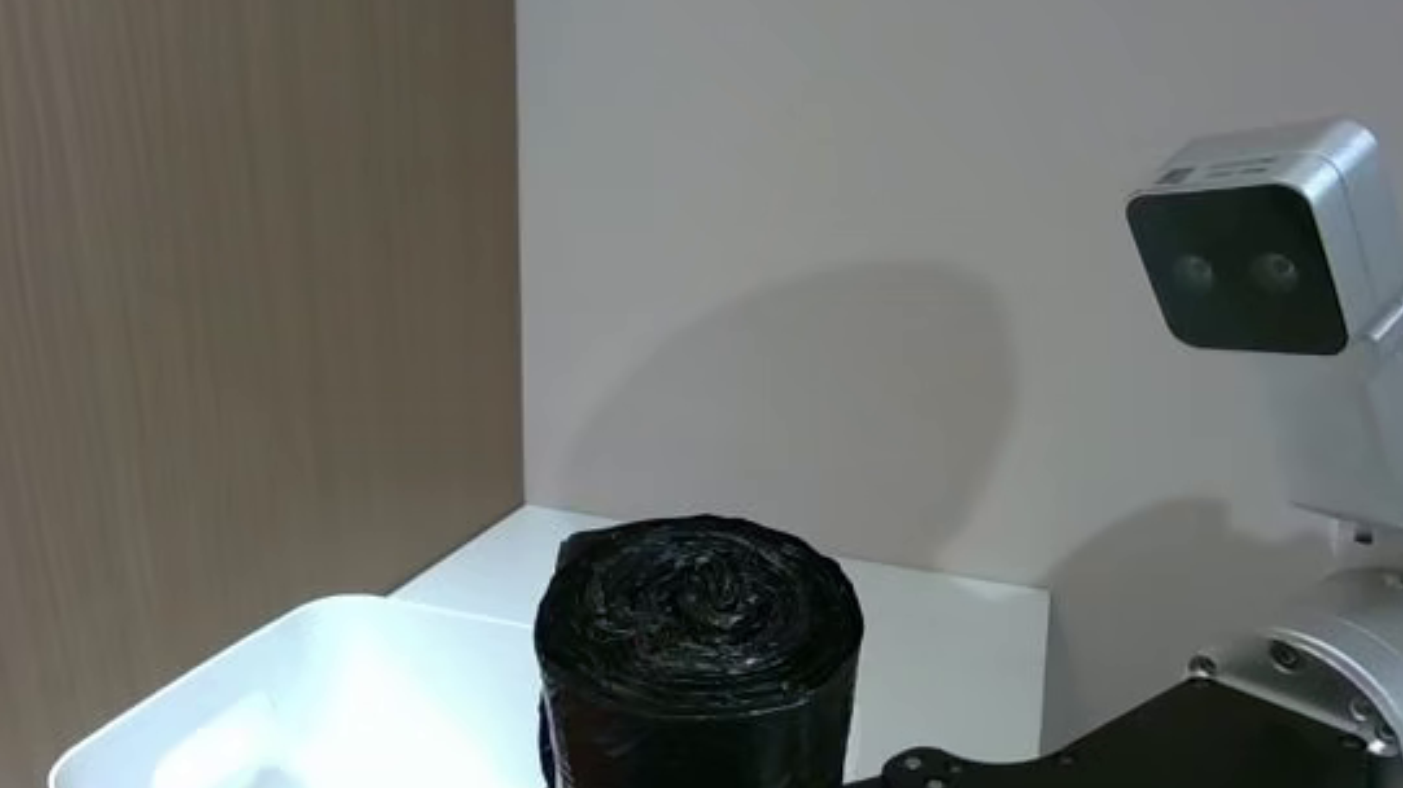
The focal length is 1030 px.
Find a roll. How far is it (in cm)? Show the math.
Pixel: (696, 641)
Opposite edges: (553, 778), (841, 761)
Apparent size = √((841 - 553)² + (778 - 761)²) = 289 px
Physical size ≈ 4.1 cm
Distance from the camera = focal length × physical size / apparent size = 1030 × 4.1 / 289 = 14.6 cm
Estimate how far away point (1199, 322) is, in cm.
23.5
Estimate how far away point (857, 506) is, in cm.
88.8
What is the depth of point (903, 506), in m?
0.874
